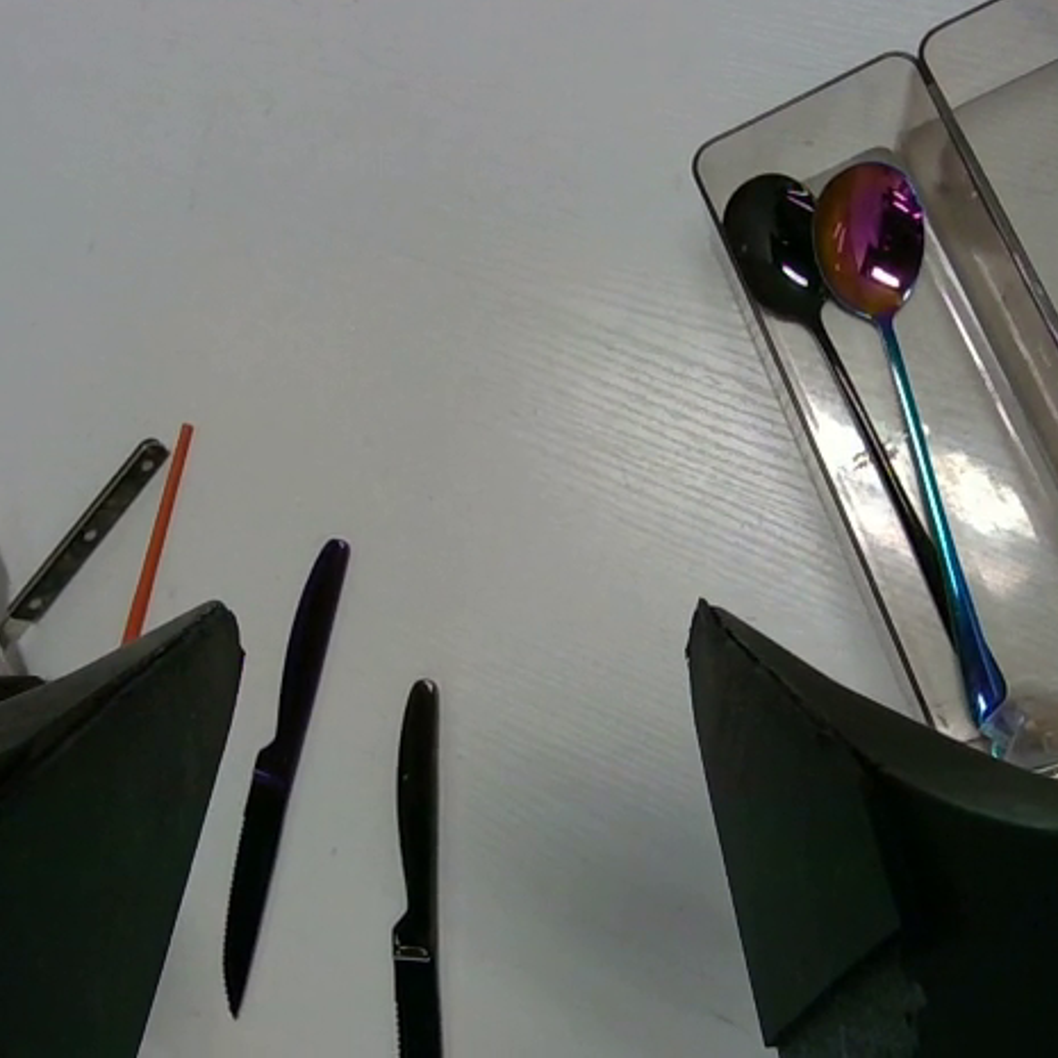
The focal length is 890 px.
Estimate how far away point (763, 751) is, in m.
0.11
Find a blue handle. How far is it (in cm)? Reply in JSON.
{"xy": [979, 665], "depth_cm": 31.1}
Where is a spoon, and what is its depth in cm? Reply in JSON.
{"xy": [868, 217], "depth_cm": 31.9}
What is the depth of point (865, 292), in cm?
32.7
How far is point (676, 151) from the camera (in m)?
0.37
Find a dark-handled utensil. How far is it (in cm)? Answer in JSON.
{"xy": [269, 786], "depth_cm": 39.8}
